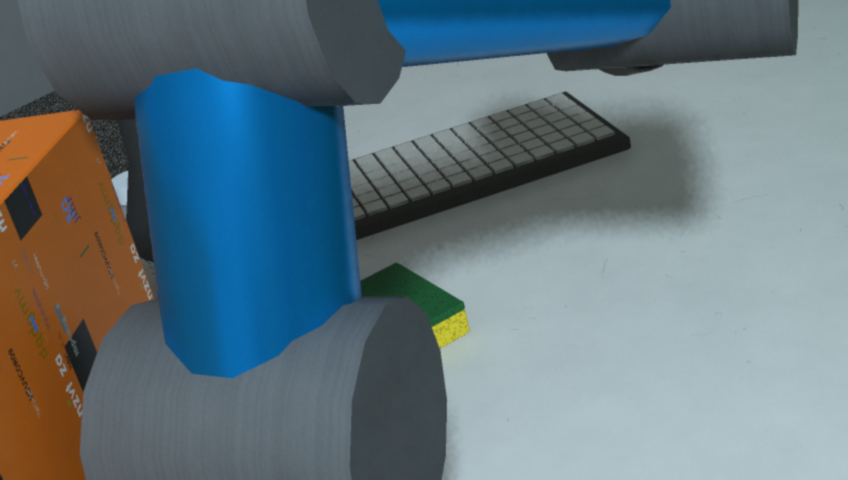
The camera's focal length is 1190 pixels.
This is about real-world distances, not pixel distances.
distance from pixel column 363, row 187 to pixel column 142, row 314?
The 3D distance between pixel column 363, row 187 and pixel column 142, row 314 comes to 59.6 cm.
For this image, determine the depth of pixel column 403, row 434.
The z-distance from the camera to pixel column 403, row 434 is 42.4 cm.
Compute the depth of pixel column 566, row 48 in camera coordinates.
Looking through the camera, pixel column 566, row 48 is about 49.1 cm away.
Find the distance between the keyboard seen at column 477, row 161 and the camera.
Seen from the camera, the keyboard seen at column 477, row 161 lies at a depth of 102.8 cm.
